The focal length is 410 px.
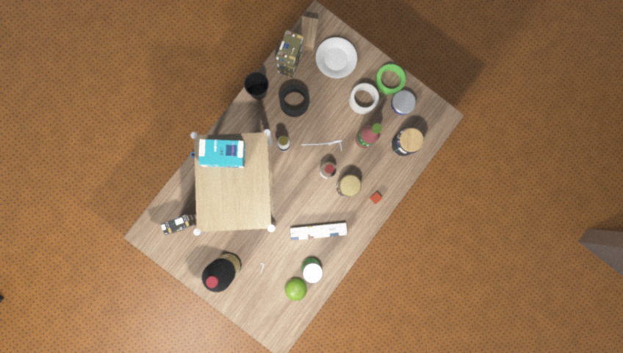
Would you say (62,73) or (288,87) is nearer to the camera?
(288,87)

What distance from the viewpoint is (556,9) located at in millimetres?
2360

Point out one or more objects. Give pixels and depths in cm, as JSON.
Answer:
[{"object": "plate", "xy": [336, 57], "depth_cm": 148.8}, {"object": "cup", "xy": [256, 85], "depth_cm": 146.6}, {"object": "box", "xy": [222, 153], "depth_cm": 114.8}]

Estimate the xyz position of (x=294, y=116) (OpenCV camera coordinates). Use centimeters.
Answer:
(-6.1, -21.3, 145.9)

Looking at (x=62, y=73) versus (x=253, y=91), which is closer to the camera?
(x=253, y=91)

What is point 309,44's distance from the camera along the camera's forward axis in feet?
4.748

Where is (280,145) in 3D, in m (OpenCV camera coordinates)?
(-0.104, -0.101, 1.366)

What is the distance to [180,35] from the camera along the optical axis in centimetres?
223.9

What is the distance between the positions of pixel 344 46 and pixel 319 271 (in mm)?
797

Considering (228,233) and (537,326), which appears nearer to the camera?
(228,233)

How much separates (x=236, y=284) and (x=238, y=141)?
1.789 feet

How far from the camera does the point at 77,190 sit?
2.159m

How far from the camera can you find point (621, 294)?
2274mm

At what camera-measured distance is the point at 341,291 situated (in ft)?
7.206

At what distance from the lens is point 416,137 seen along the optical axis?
1.366 meters

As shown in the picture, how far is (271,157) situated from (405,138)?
1.531ft

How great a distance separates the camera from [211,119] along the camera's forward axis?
221.9 cm

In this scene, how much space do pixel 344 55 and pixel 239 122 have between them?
45.0cm
